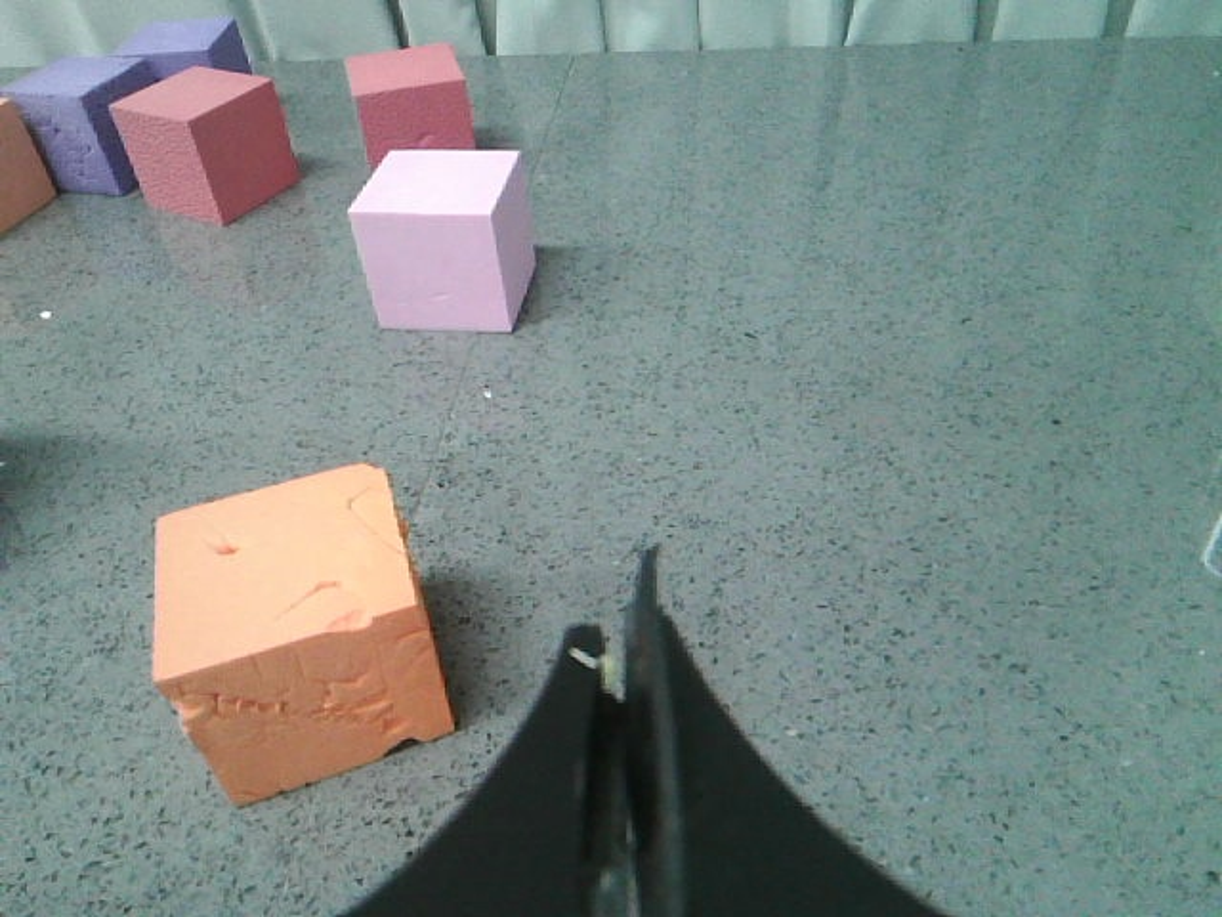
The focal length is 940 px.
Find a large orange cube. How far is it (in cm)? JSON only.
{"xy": [296, 627], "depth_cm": 23.3}
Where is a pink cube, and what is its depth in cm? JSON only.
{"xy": [442, 239], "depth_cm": 40.0}
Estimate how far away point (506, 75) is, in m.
0.670
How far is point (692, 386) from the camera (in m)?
0.391
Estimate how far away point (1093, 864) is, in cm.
23.8
